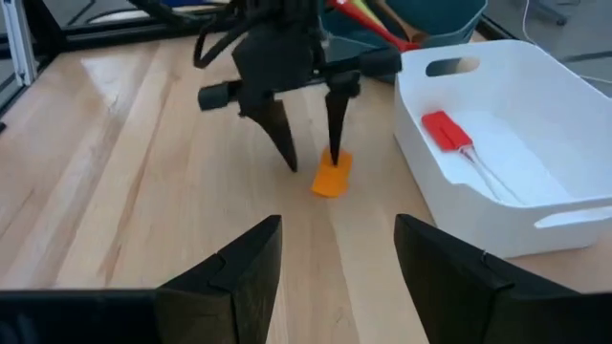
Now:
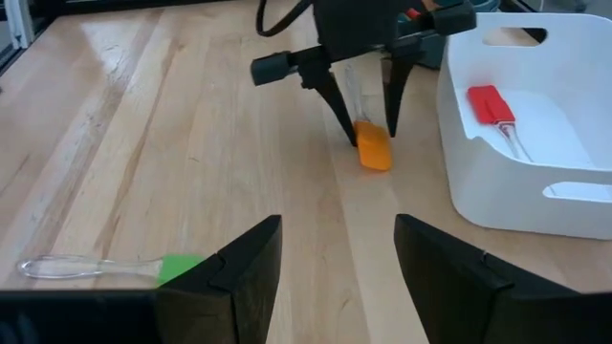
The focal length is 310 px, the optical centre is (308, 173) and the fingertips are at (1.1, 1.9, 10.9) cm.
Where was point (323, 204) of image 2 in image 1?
[316, 224]
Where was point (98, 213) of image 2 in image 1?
[101, 241]
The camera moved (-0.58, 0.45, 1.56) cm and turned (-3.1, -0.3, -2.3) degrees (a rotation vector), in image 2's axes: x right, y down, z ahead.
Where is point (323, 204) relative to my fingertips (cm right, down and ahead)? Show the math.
Match in image 1: (316, 224)
Lens distortion: small
Corrected for the turn = (316, 224) rotated by (3.1, 0.3, 2.3) degrees = (316, 207)
Disparity in x = 316 - 323 = -7 px, too small to triangulate
Depth by eye ~ 25.8 cm
Right of the camera = (x - centre x) * depth / focal length = (323 - 308) * 25.8 / 310 = 1.2 cm
Down from the camera = (y - centre y) * depth / focal length = (204 - 173) * 25.8 / 310 = 2.6 cm
From the fingertips = (right, down, depth) - fingertips = (1.2, 2.6, 25.8) - (1.1, 1.9, 10.9) = (0.1, 0.7, 14.9) cm
Between the fingers? no
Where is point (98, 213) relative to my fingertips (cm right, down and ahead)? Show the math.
Match in image 1: (101, 241)
Lens distortion: small
Corrected for the turn = (101, 241) rotated by (3.1, 0.3, 2.3) degrees = (103, 215)
Disparity in x = 103 - 98 = 5 px, too small to triangulate
Depth by eye ~ 26.3 cm
Right of the camera ~ -18.1 cm
Down from the camera ~ 3.4 cm
From the fingertips = (right, down, depth) - fingertips = (-18.1, 3.4, 26.3) - (1.1, 1.9, 10.9) = (-19.2, 1.5, 15.4) cm
Between the fingers? no
